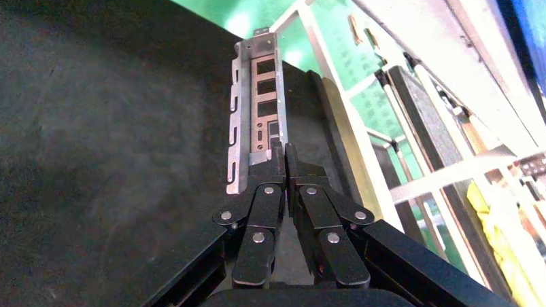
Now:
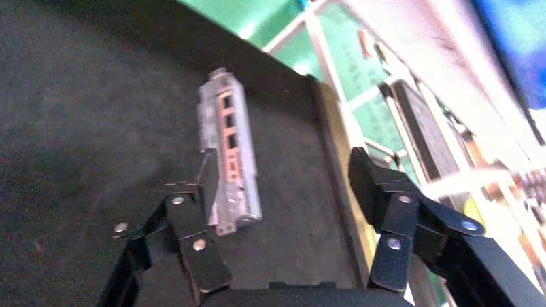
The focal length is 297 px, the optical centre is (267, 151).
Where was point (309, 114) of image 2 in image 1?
[314, 112]
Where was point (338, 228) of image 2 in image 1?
hidden
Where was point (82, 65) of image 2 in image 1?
[80, 85]
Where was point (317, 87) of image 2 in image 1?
[320, 85]
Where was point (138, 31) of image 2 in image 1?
[134, 41]
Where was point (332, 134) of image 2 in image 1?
[340, 132]
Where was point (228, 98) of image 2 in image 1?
moved
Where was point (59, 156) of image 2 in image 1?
[66, 190]
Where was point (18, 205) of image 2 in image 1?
[27, 252]
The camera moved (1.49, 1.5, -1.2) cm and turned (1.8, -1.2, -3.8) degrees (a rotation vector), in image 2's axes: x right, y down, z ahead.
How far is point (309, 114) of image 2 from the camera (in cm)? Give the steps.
In image 1: (314, 112)
Lens distortion: small
Corrected for the turn = (314, 112) rotated by (-1.8, 1.2, 3.8) degrees = (322, 125)
Parallax in x = 322 - 309 = 13 px
Pixels from centre = 322 - 267 = 55 px
Depth = (focal length * move right - pixels from centre * move ahead) / parallax = (297 * 1.49 - 55 * (-1.2)) / 13 = (442.53 - (-66)) / 13 = 508.53 / 13 = 39.1 cm
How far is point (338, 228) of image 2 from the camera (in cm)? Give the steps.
In image 1: hidden, so can't triangulate
Depth by eye: about 31.9 cm
